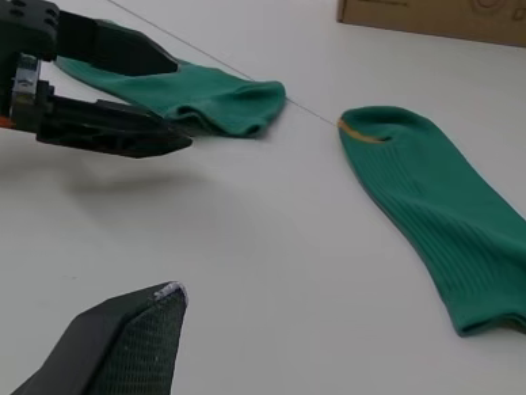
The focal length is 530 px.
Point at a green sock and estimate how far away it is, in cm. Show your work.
Location: (218, 103)
Opposite edges: (59, 68), (278, 115)
Size in pixels = sqrt((278 - 59)^2 + (115 - 68)^2) = 224 px
True size: about 17.0 cm
Depth = focal length * true size / size in pixels = 530 * 17.0 / 224 = 40.2 cm
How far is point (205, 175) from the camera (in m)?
0.312
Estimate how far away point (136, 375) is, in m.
0.076
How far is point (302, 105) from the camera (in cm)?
40.3
